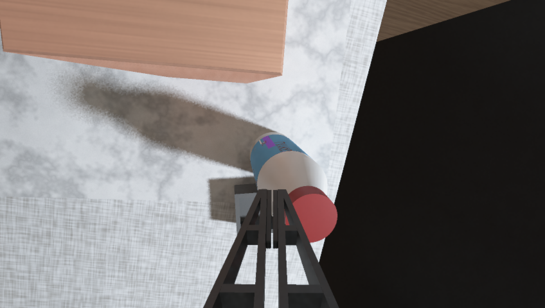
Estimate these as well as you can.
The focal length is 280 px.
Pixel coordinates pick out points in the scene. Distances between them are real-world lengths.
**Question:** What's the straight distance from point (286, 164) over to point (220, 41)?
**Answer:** 12cm

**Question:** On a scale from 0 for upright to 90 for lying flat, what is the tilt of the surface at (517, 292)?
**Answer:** 0 deg

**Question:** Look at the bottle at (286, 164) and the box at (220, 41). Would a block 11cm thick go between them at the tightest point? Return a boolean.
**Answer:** false

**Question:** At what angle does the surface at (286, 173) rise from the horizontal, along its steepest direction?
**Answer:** 68 deg

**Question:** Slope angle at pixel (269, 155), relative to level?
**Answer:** 90 deg

